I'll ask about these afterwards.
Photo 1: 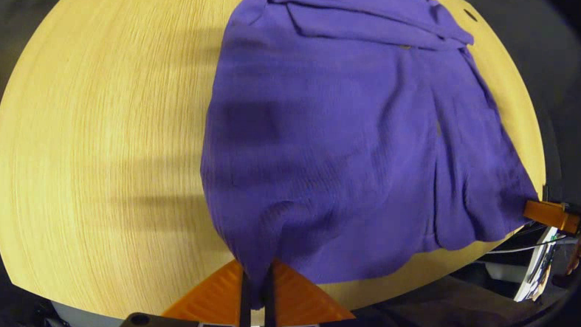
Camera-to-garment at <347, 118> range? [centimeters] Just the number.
19.2
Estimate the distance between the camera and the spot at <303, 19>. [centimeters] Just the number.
19.8
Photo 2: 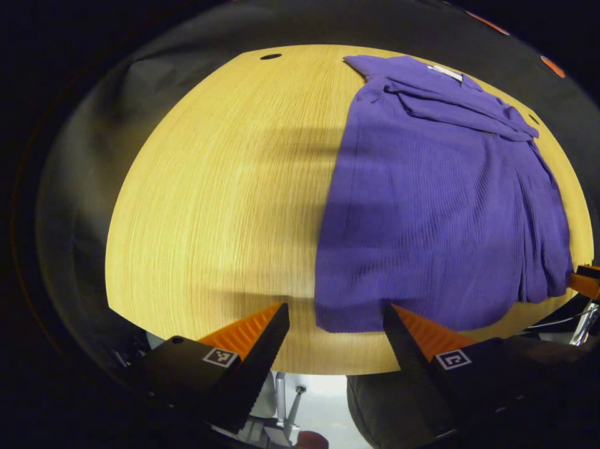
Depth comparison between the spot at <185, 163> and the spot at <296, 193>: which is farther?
spot at <185, 163>
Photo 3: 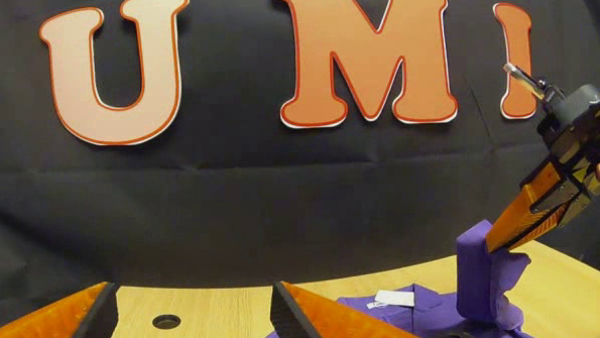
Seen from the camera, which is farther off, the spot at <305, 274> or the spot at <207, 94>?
spot at <305, 274>
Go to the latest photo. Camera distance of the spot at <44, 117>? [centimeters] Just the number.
53.7
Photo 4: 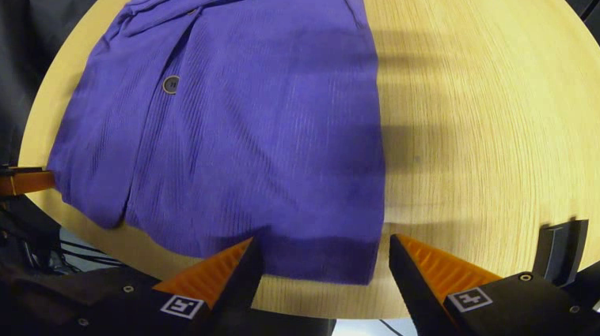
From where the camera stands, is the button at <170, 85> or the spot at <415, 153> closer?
spot at <415, 153>
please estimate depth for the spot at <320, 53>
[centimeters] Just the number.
18.4
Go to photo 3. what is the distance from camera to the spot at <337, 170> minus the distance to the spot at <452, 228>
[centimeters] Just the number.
-12.5
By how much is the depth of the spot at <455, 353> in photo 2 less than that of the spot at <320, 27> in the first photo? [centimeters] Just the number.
15.0
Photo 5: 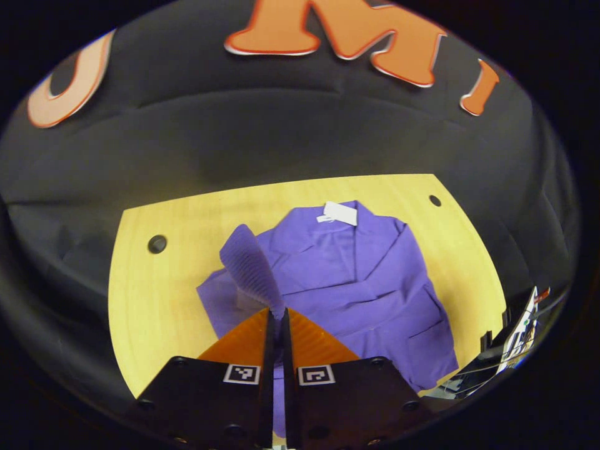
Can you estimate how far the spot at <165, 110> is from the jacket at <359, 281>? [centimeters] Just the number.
53.6
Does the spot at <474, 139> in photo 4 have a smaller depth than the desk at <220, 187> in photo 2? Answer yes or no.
yes
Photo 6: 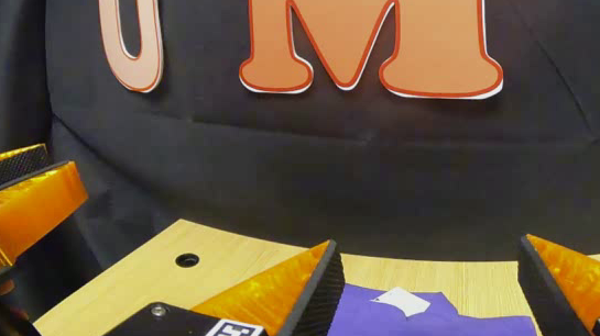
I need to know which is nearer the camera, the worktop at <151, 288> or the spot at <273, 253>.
worktop at <151, 288>
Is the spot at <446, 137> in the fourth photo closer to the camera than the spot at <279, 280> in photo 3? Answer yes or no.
yes
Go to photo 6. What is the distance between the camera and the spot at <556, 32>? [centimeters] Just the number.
28.9
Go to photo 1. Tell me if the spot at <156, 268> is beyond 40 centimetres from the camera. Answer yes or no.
no
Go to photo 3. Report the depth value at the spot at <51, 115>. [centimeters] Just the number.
54.0
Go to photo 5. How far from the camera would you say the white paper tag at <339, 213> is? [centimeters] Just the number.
51.5
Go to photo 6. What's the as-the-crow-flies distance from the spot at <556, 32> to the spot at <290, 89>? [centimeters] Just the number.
34.8
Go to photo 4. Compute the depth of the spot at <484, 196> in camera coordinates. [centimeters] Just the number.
14.6
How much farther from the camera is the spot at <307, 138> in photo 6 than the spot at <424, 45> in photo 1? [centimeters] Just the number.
28.2
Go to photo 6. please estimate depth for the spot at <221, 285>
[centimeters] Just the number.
62.5
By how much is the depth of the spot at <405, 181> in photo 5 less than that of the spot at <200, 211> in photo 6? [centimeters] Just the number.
10.4
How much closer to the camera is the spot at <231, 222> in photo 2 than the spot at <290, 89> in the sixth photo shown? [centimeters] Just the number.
28.9
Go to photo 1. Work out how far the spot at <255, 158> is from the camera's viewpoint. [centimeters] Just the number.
16.7
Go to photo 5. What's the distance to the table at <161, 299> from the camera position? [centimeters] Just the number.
32.5
